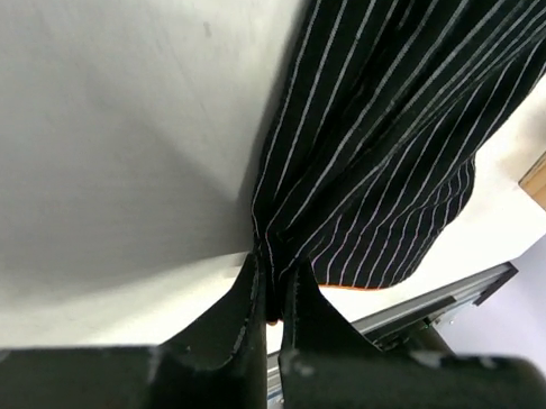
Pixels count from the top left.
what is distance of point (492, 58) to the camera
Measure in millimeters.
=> Point (492, 58) sits about 119 millimeters away.
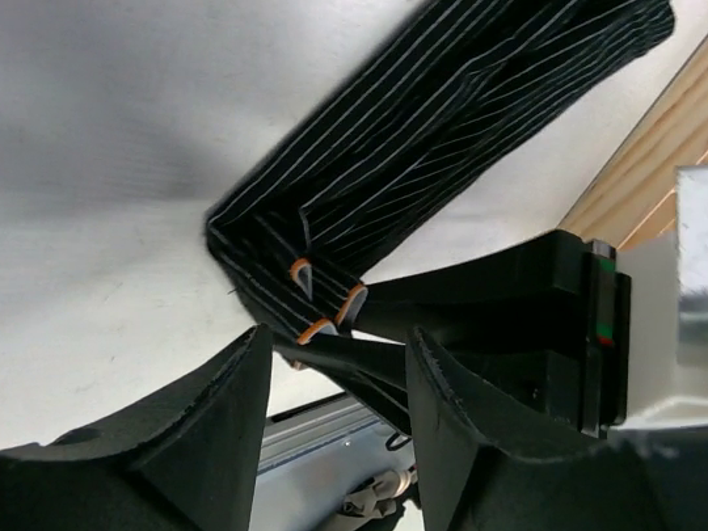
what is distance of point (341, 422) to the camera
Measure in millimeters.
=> Point (341, 422) sits about 482 millimeters away.
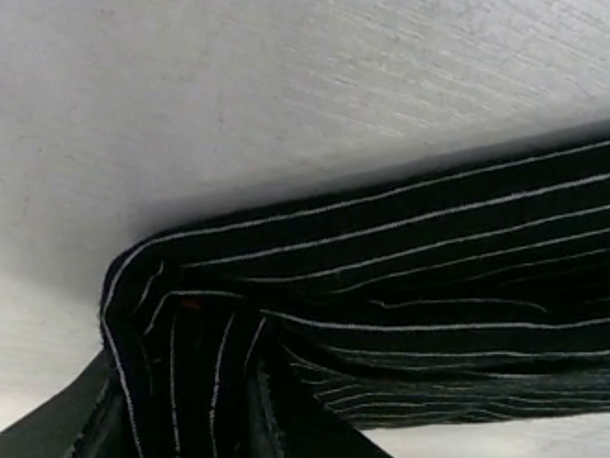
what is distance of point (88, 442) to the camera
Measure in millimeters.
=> Point (88, 442) sits about 84 millimeters away.
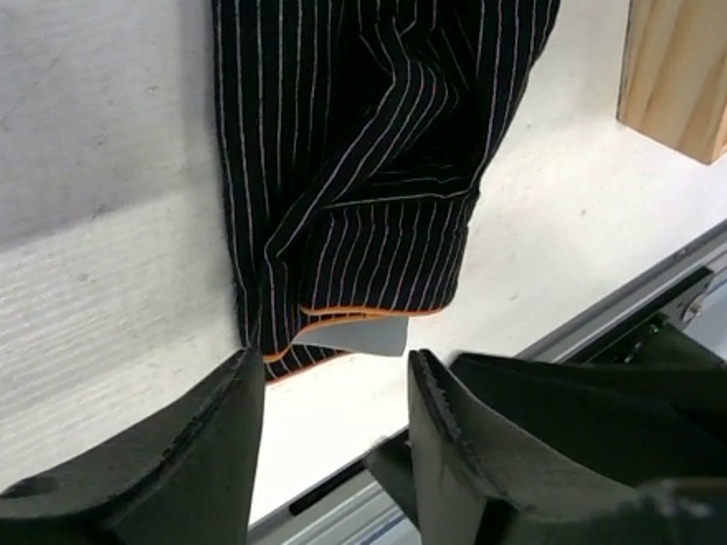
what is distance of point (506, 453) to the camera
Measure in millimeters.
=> Point (506, 453) sits about 85 millimeters away.
